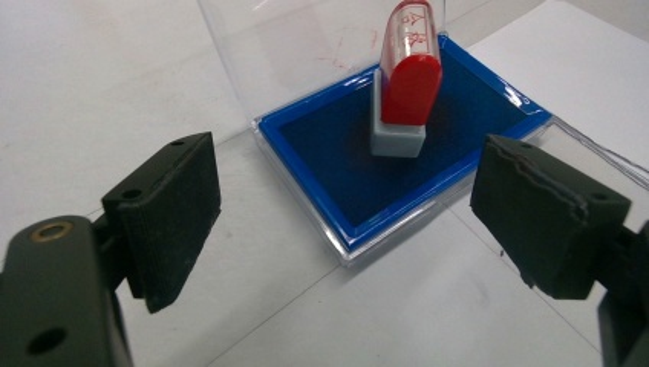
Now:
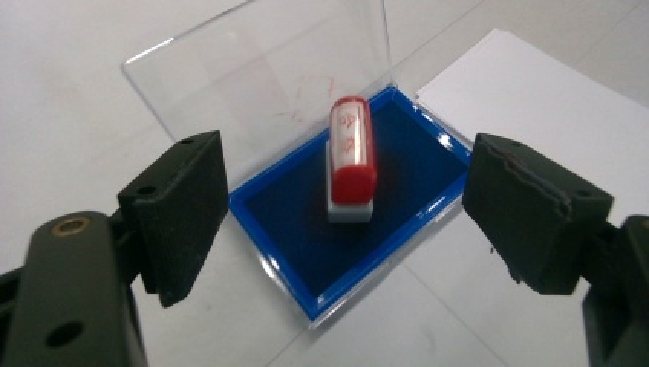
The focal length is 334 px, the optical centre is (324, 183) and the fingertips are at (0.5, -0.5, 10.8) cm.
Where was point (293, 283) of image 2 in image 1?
[329, 210]
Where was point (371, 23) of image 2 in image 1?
out of view
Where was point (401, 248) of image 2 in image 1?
[450, 191]
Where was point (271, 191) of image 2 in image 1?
[309, 120]
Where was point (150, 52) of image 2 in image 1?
out of view
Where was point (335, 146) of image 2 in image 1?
[396, 44]
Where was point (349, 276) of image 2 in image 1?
[392, 209]
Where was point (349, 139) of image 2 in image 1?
[413, 34]
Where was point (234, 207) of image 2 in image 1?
[268, 133]
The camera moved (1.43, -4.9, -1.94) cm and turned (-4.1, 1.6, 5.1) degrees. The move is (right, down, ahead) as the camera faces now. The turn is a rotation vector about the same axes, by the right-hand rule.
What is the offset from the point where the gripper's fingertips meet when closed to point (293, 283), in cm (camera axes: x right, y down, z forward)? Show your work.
Match in image 1: (329, 210)
Lens distortion: small
With the camera's turn undone = (329, 210) rotated by (4.1, -1.6, -5.1) degrees = (321, 186)
Disparity in y = 186 - 283 = -97 px
Pixels from centre = 186 - 183 = 3 px
Depth = (focal length × move down - pixels from centre × move ahead) / disparity = (334 × (-4.9) - 3 × (-1.94)) / (-97) = (-1636.6 - (-5.82)) / (-97) = -1630.78 / (-97) = 16.8 cm
Right of the camera = (x - centre x) × depth / focal length = (293 - 324) × 16.8 / 334 = -1.6 cm
Down from the camera = (y - centre y) × depth / focal length = (283 - 183) × 16.8 / 334 = 5.0 cm
From the fingertips = (right, down, depth) - fingertips = (-1.6, 5.0, 16.8) - (0.5, -0.5, 10.8) = (-2.1, 5.5, 6.0) cm
Would the fingertips close on that exact spot? no
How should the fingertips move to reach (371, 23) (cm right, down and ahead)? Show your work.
Match in image 1: out of view, so can't triangulate
Depth ≈ 22.5 cm
Right of the camera = (x - centre x) × depth / focal length = (371 - 324) × 22.5 / 334 = 3.2 cm
Down from the camera = (y - centre y) × depth / focal length = (23 - 183) × 22.5 / 334 = -10.8 cm
From the fingertips = (right, down, depth) - fingertips = (3.2, -10.8, 22.5) - (0.5, -0.5, 10.8) = (2.7, -10.3, 11.7) cm
Would the fingertips close on that exact spot? no
